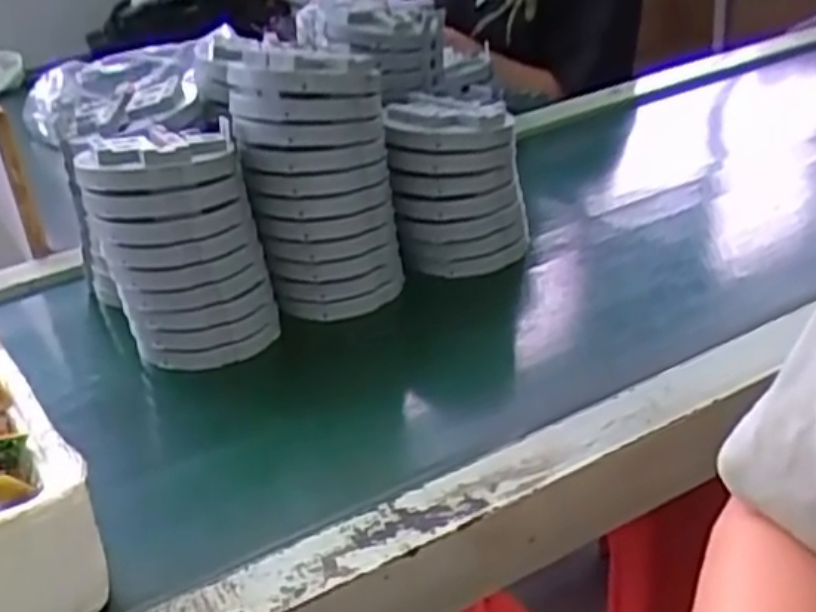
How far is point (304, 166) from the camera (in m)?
0.596
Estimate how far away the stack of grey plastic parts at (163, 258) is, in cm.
63.2
